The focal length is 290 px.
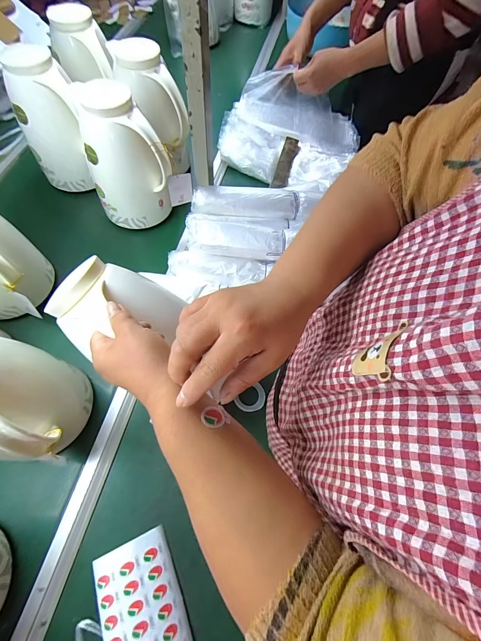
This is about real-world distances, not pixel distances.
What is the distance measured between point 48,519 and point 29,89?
0.761m

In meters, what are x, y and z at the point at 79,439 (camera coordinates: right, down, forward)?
(-0.268, 0.198, 0.477)

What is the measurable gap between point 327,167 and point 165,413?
771 millimetres

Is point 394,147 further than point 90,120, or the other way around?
point 90,120

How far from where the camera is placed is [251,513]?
210mm

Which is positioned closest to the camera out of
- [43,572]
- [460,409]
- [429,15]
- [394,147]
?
[460,409]

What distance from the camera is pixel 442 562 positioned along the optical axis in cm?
13.4

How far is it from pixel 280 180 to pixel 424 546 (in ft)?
2.615

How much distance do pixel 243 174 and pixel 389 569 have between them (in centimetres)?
83.1

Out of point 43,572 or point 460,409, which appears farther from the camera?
point 43,572

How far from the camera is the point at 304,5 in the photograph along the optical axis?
106.8 centimetres

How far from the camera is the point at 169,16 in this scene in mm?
997

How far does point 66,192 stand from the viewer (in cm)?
72.2

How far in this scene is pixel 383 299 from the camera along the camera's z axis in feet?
0.769

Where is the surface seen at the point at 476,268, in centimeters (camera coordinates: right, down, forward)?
(14.6, -3.2, 17.8)

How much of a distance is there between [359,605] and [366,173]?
338mm

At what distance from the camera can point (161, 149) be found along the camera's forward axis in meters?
0.530

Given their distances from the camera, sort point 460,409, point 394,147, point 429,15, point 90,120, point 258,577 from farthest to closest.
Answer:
point 429,15, point 90,120, point 394,147, point 258,577, point 460,409

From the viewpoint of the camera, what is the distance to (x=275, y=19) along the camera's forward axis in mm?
1229

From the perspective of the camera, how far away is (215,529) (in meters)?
0.210

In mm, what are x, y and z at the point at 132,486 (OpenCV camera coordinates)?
(-175, 271, 468)

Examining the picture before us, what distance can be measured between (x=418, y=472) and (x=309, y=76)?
0.916m

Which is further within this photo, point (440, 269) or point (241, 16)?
point (241, 16)
